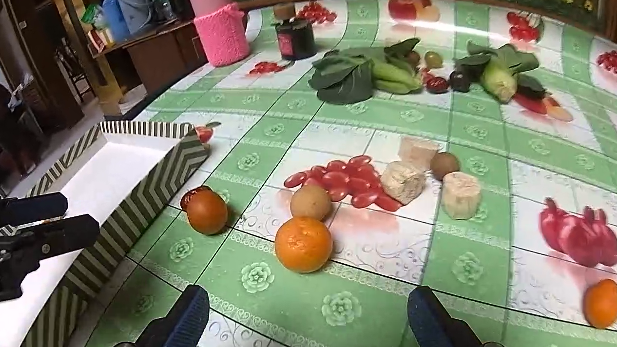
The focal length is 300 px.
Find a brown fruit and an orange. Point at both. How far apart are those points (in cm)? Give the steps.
Brown fruit: at (208, 212), depth ~ 19.9 cm
Orange: at (303, 241), depth ~ 16.5 cm
Gap in the image plane ~ 6.8 cm
Depth gap = 19.9 - 16.5 = 3.4 cm
Total distance = sqrt(gap in the image plane**2 + depth gap**2) = sqrt(6.8**2 + 3.4**2) = 7.6 cm
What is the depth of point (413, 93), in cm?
30.5
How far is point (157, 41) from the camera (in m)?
1.220
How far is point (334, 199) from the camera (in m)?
0.219
